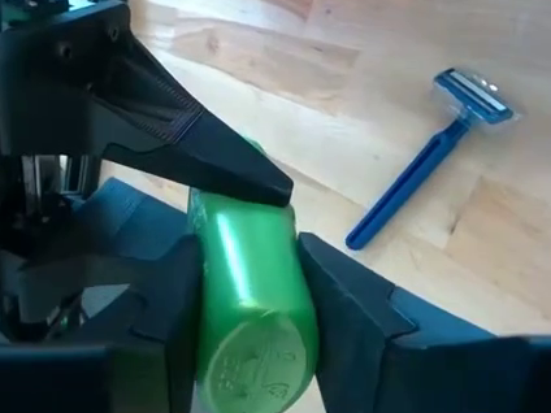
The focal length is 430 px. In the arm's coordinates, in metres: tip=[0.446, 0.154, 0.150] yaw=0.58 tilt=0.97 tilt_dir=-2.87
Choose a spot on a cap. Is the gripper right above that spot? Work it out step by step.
Cap: pixel (212, 285)
Going straight down, the gripper lands at: (506, 208)
Offset right in the picture ~ 0.009 m (measured parallel to the ground, though from here the point appears left of the landing spot)
Offset up in the picture ~ 0.000 m
Picture right, in the arm's axes = (cos(yaw), sin(yaw)) = (cos(0.58), sin(0.58)) = (0.836, 0.548)
Picture up, in the arm's axes = (-sin(yaw), cos(yaw)) = (-0.548, 0.836)
Move = offset right * picture right + offset up * picture up = 0.009 * (0.836, 0.548) + 0.000 * (-0.548, 0.836) = (0.008, 0.005) m
Goal = tip + move = (0.446, 0.154) + (0.008, 0.005) = (0.454, 0.159) m
Distance to move = sqrt(0.008**2 + 0.005**2) = 0.009 m
Lined up (within 0.02 m)? 0.009 < 0.02, so yes
